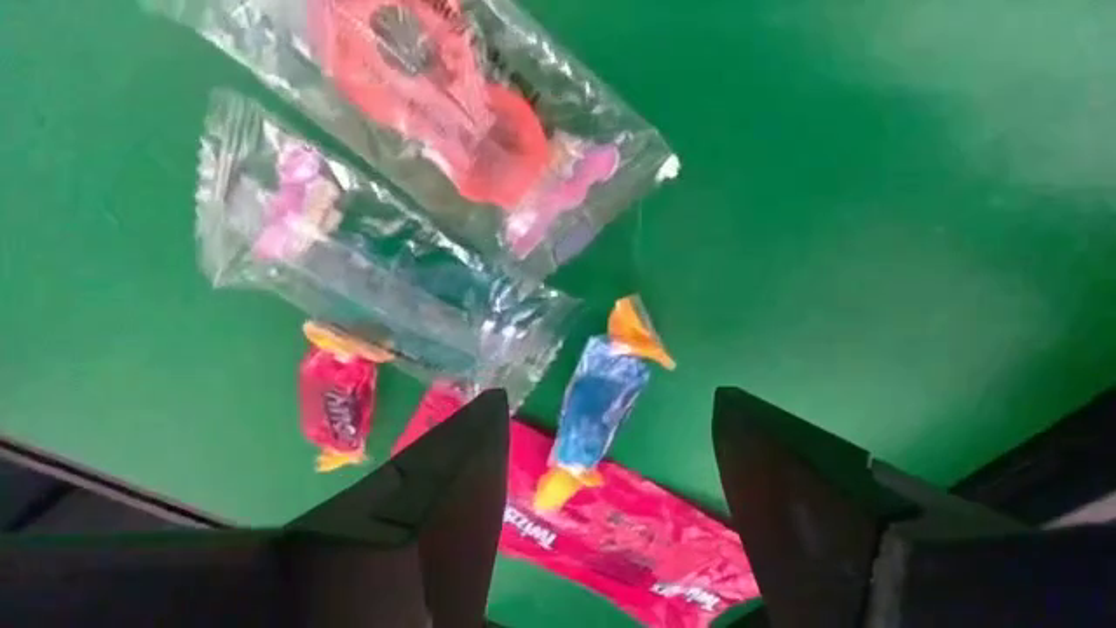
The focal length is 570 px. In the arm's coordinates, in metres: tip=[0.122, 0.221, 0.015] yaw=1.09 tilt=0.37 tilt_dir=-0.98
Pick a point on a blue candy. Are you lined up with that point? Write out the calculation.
Blue candy: pixel (598, 400)
Spot straight below the gripper: (632, 350)
Error right in the picture ≈ -0.006 m
Error up in the picture ≈ -0.013 m
Picture right, in the arm's axes = (cos(yaw), sin(yaw)) = (cos(1.09), sin(1.09)) = (0.462, 0.887)
Picture up, in the arm's axes = (-sin(yaw), cos(yaw)) = (-0.887, 0.462)
Move = error right × picture right + error up × picture up = -0.006 × (0.462, 0.887) + (-0.013) × (-0.887, 0.462) = (0.009, -0.011) m
Goal = tip + move = (0.122, 0.221) + (0.009, -0.011) = (0.131, 0.210) m
Distance to move = √(0.009² + (-0.011)²) = 0.014 m
Lined up (within 0.02 m)? 0.014 < 0.02, so yes
